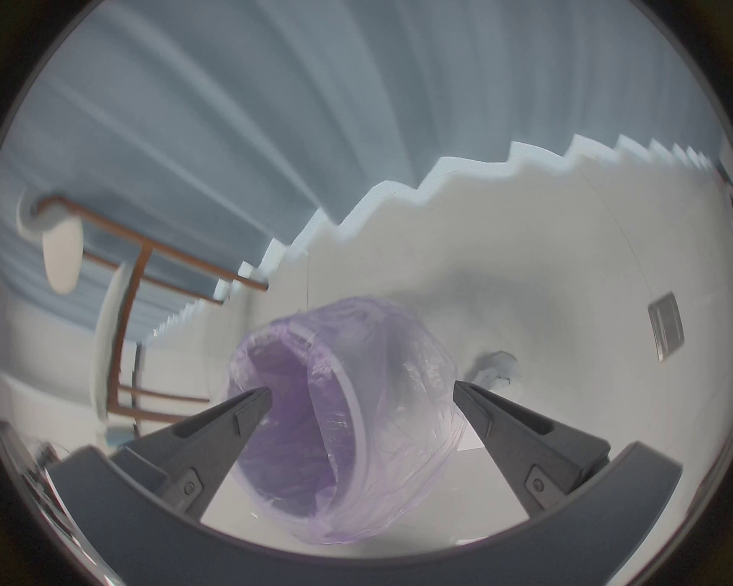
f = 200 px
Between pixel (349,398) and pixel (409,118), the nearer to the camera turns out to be pixel (349,398).
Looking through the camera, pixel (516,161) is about 36 centimetres away.
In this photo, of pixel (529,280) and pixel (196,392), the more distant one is pixel (196,392).
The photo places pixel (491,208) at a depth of 36 centimetres.
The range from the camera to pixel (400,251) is 43 centimetres.
